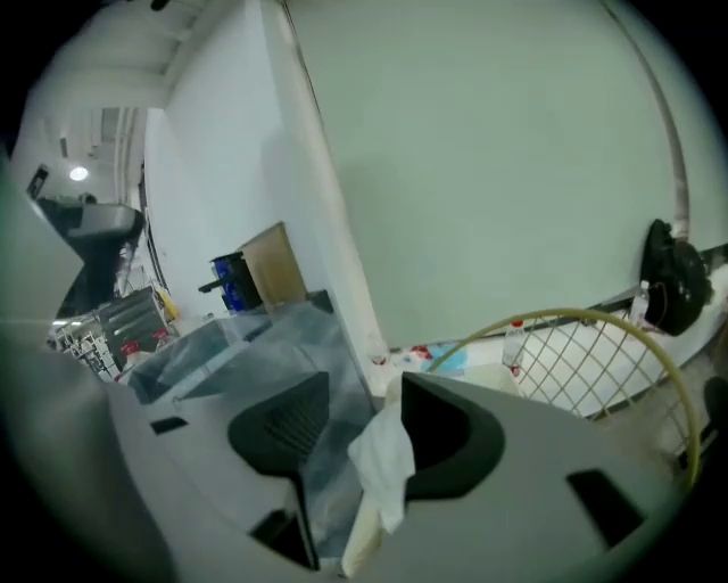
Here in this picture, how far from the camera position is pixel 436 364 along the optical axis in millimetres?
412

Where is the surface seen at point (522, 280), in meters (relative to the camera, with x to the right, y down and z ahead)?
(0.489, -0.025, 0.418)

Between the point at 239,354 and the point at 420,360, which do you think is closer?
the point at 239,354

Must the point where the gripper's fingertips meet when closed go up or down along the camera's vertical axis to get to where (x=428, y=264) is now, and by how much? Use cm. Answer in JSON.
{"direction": "up", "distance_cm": 12.6}

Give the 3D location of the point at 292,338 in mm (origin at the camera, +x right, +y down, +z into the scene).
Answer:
(-133, 93, 301)

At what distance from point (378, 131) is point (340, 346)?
623 mm

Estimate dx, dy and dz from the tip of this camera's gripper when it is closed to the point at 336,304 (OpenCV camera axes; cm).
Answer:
(-6.6, -1.2, 34.1)

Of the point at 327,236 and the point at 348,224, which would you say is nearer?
the point at 327,236

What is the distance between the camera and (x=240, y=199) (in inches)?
18.68

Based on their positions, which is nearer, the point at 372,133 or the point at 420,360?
the point at 372,133

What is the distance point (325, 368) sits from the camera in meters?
0.368

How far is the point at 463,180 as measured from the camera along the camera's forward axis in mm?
387

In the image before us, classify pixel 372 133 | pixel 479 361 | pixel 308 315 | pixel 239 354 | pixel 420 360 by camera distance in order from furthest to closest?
pixel 420 360
pixel 479 361
pixel 372 133
pixel 308 315
pixel 239 354

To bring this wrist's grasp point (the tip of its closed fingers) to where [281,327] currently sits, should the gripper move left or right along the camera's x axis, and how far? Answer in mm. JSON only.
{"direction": "left", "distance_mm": 139}

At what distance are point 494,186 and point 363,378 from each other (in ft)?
2.243

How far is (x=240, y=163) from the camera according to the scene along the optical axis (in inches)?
16.67

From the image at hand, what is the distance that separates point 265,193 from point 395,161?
15.28 inches

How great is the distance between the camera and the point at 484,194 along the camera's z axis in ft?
1.251

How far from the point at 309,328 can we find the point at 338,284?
0.155 metres

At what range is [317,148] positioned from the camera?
0.432 metres

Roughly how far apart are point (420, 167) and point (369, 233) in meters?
0.245

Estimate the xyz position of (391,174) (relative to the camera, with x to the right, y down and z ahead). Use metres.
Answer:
(0.080, -0.328, 0.438)

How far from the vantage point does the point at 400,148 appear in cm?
40.3

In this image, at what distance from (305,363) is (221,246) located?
668mm

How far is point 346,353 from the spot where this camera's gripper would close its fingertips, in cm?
36.7

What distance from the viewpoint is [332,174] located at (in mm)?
470

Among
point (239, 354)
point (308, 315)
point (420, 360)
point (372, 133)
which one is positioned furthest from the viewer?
point (420, 360)
